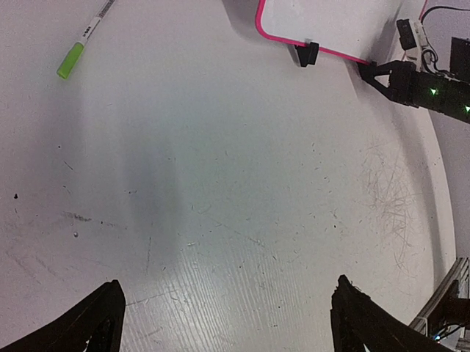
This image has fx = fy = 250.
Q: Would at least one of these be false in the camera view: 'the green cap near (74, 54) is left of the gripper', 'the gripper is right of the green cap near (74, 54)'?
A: no
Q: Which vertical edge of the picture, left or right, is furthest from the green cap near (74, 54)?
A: right
